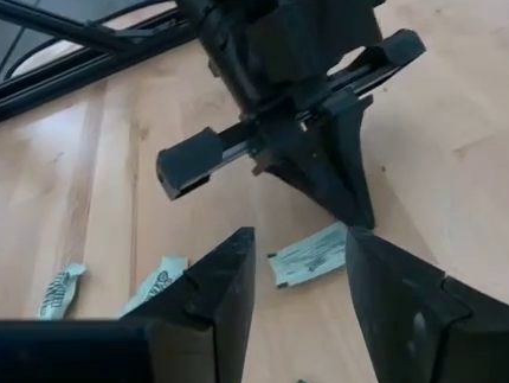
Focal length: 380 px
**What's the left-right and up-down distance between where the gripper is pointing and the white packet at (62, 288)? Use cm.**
15.5 centimeters to the left, 11.6 centimeters down.

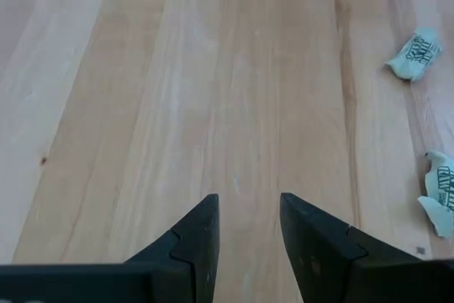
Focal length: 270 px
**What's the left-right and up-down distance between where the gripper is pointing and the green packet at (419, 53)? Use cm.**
13.9 centimeters to the right, 5.7 centimeters up.

